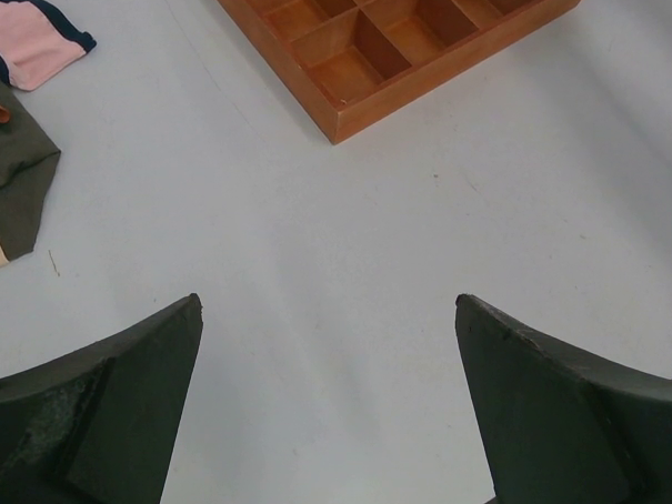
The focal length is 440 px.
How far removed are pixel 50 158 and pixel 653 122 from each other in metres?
0.580

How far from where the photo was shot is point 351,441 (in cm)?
32.6

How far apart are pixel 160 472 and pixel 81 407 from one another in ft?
0.150

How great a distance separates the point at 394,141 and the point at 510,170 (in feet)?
0.372

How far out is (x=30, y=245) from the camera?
1.146 ft

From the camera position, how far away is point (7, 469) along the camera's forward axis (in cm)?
6.1

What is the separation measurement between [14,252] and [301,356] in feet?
0.807

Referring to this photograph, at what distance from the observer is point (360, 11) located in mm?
408

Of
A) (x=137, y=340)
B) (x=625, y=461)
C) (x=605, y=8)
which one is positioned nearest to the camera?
(x=625, y=461)

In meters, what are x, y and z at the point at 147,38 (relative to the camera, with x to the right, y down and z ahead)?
(-0.189, -0.214, 0.428)

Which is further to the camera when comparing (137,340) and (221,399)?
(221,399)

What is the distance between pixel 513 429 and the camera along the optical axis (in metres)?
0.102

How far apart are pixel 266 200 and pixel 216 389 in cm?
16.2

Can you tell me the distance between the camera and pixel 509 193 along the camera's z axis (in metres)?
0.404

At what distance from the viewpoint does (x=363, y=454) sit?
0.323 meters

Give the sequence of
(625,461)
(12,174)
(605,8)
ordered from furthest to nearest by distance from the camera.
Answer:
(605,8)
(12,174)
(625,461)

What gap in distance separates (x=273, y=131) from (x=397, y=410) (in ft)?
0.877

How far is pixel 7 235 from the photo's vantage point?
0.345 m

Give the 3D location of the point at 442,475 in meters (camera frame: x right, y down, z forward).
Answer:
(0.080, 0.167, 0.323)

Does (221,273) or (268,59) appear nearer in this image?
(221,273)

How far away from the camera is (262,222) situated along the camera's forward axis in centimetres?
37.6

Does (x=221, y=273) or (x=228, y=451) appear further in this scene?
(x=221, y=273)

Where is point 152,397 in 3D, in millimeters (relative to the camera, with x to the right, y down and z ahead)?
(-46, 37, 108)
